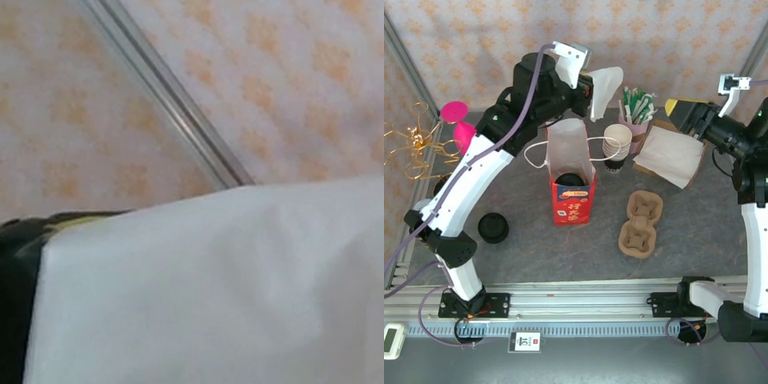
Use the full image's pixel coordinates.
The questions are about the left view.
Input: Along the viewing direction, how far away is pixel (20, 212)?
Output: 88.9 cm
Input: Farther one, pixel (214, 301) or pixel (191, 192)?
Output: pixel (191, 192)
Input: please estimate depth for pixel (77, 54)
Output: 94.6 cm
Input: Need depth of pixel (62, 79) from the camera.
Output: 93.4 cm
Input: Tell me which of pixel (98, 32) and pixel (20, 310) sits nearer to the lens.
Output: pixel (20, 310)
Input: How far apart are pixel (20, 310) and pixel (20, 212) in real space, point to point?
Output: 65.2 cm
